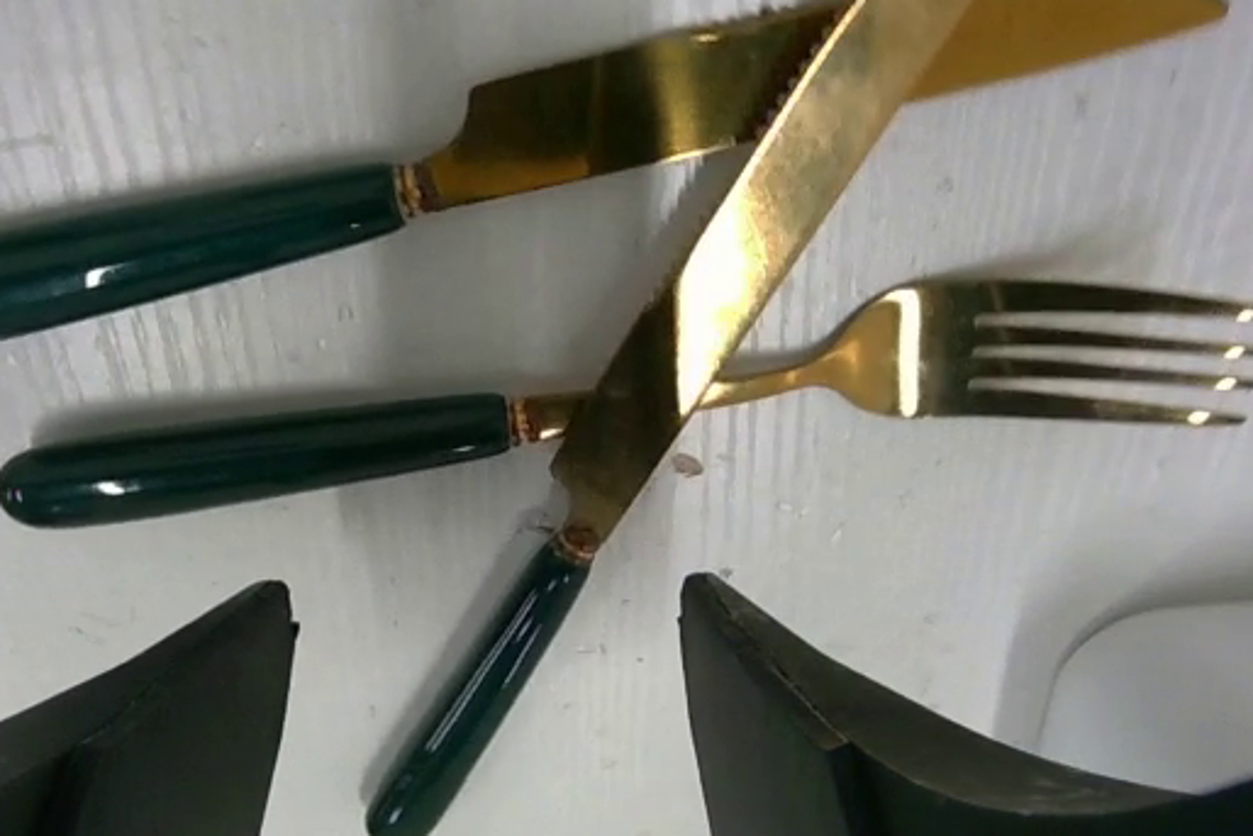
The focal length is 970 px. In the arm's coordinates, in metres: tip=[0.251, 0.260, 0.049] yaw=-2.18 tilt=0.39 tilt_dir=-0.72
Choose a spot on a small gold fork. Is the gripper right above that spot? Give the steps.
Small gold fork: at (944, 344)
Spot straight below the gripper: (483, 524)
Offset right in the picture ≈ 0.074 m
Offset up in the picture ≈ 0.033 m
Picture right, in the arm's axes = (cos(yaw), sin(yaw)) = (cos(-2.18), sin(-2.18)) = (-0.572, -0.820)
Picture up, in the arm's axes = (-sin(yaw), cos(yaw)) = (0.820, -0.572)
Move = offset right * picture right + offset up * picture up = 0.074 * (-0.572, -0.820) + 0.033 * (0.820, -0.572) = (-0.015, -0.080) m
New position = tip + move = (0.251, 0.260) + (-0.015, -0.080) = (0.236, 0.180) m
Distance to move = sqrt((-0.015)^2 + (-0.080)^2) = 0.081 m
Lined up (within 0.02 m)? 0.081 >= 0.02, so no
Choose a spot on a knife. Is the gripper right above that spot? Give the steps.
Knife: at (886, 40)
Spot straight below the gripper: (483, 524)
Offset right in the picture ≈ 0.057 m
Offset up in the picture ≈ 0.077 m
Picture right, in the arm's axes = (cos(yaw), sin(yaw)) = (cos(-2.18), sin(-2.18)) = (-0.572, -0.820)
Picture up, in the arm's axes = (-sin(yaw), cos(yaw)) = (0.820, -0.572)
Move = offset right * picture right + offset up * picture up = 0.057 * (-0.572, -0.820) + 0.077 * (0.820, -0.572) = (0.031, -0.091) m
New position = tip + move = (0.251, 0.260) + (0.031, -0.091) = (0.282, 0.169) m
Distance to move = sqrt(0.031^2 + (-0.091)^2) = 0.096 m
Lined up (within 0.02 m)? 0.096 >= 0.02, so no
